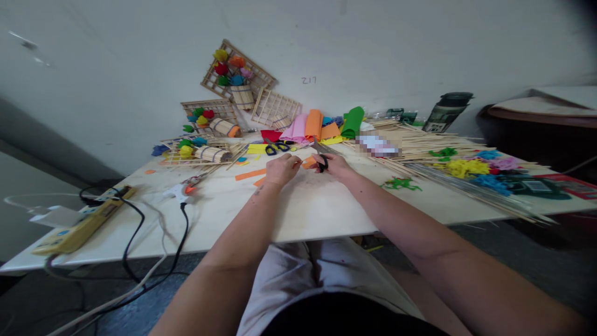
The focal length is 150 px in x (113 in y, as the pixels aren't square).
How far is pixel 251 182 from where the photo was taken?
0.429m

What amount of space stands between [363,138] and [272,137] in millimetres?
374

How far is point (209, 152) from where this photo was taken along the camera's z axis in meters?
0.498

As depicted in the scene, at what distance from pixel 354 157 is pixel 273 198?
1.061 ft

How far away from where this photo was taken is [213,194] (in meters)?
0.396

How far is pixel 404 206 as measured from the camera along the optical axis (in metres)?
0.249

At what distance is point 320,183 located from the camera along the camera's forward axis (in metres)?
0.398

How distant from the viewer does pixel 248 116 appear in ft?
2.364

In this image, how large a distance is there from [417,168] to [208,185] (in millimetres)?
591

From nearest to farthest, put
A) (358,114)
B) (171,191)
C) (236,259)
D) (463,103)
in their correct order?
(236,259), (171,191), (463,103), (358,114)

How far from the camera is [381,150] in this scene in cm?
46.8

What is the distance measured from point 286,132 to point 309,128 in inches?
3.98

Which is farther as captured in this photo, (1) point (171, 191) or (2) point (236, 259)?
(1) point (171, 191)

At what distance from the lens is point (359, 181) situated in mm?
303

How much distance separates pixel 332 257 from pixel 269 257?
0.559ft

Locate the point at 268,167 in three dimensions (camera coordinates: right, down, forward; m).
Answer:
(-0.058, 0.004, 0.345)

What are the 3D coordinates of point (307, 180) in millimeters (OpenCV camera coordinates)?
(39, 51, 410)

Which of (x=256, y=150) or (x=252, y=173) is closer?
(x=252, y=173)

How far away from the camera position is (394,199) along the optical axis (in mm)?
262

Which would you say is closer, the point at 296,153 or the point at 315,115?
the point at 296,153

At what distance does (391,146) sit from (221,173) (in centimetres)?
55.5

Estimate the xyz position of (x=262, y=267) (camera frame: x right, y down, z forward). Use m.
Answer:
(-0.072, 0.316, 0.343)

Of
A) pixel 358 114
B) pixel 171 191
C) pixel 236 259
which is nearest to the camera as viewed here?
pixel 236 259
